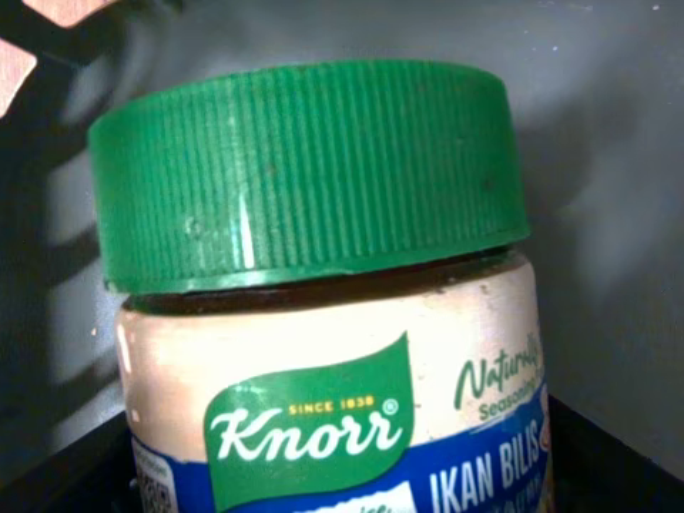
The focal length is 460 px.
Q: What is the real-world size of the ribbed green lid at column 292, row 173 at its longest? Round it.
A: around 0.06 m
